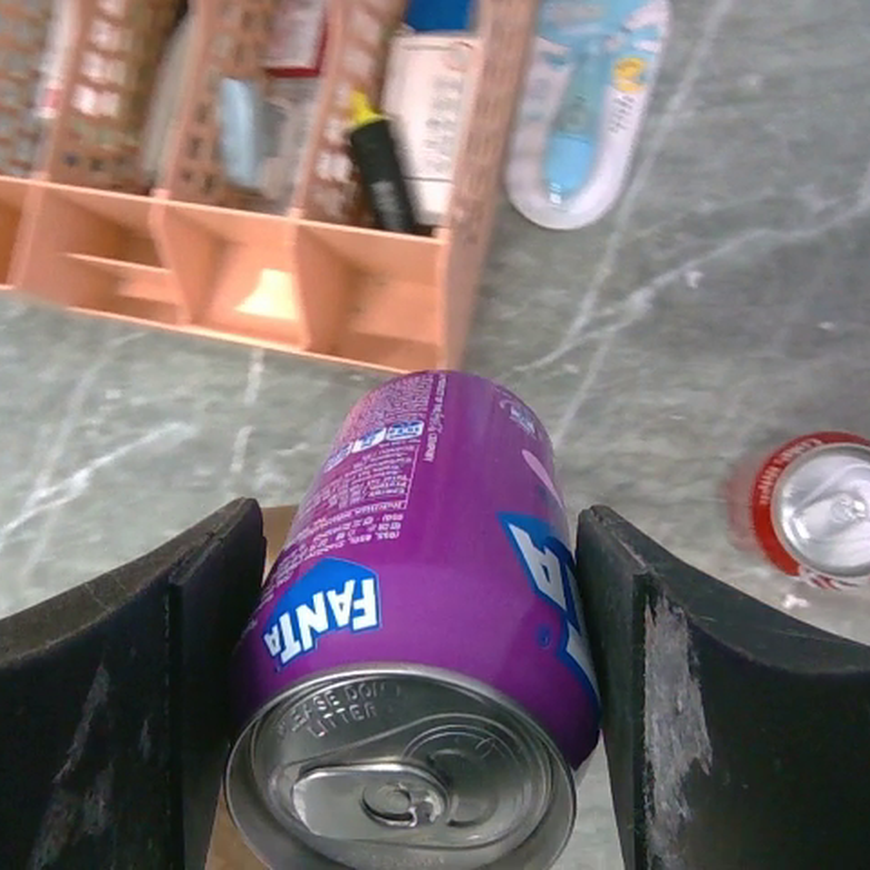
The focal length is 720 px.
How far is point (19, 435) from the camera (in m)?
0.492
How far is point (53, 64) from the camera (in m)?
0.462
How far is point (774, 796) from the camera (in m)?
0.065
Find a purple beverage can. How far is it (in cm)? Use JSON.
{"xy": [414, 687], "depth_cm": 10.2}
